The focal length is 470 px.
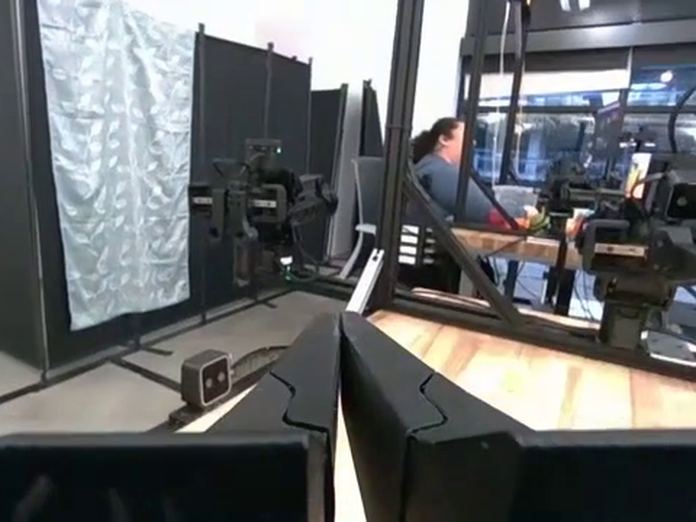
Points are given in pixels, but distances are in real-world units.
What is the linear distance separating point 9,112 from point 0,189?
0.355m

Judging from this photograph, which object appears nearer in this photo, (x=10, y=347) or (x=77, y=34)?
(x=77, y=34)

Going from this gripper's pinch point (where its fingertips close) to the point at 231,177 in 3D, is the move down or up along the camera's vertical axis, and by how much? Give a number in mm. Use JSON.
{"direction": "up", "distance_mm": 164}

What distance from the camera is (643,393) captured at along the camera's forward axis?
1.995 ft

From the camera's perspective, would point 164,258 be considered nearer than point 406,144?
No

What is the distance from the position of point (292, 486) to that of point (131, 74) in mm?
2713

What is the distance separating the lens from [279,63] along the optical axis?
3.369 metres

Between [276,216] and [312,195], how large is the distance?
0.176 metres

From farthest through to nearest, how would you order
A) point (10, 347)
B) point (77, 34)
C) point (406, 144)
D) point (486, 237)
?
point (10, 347) > point (77, 34) > point (486, 237) > point (406, 144)

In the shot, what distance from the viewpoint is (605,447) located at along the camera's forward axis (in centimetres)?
3.7

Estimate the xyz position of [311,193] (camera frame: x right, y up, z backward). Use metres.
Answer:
(-0.079, 0.141, -0.987)

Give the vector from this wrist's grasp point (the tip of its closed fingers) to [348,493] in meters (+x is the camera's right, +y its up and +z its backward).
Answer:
(0.000, -0.167, -0.267)

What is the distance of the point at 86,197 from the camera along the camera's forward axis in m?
2.132

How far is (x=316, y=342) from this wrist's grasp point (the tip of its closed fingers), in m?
0.022

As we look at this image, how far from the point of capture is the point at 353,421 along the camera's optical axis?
0.303 ft

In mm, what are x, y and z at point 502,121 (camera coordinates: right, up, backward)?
(1484, 1357, -4705)

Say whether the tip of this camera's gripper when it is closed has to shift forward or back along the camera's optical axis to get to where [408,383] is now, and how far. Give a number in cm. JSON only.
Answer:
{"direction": "back", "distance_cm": 3.6}

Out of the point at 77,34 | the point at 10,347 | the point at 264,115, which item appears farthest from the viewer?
the point at 264,115

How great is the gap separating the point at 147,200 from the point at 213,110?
75.8 centimetres

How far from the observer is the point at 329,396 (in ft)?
0.224

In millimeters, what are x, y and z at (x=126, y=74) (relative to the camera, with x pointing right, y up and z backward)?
(-1128, 953, -2292)

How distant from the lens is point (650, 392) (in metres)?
0.610

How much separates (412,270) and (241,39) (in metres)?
2.398

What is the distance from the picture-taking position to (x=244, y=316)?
10.327ft

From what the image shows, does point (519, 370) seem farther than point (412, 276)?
No

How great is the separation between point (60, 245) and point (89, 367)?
625 mm

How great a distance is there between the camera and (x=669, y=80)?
4.257m
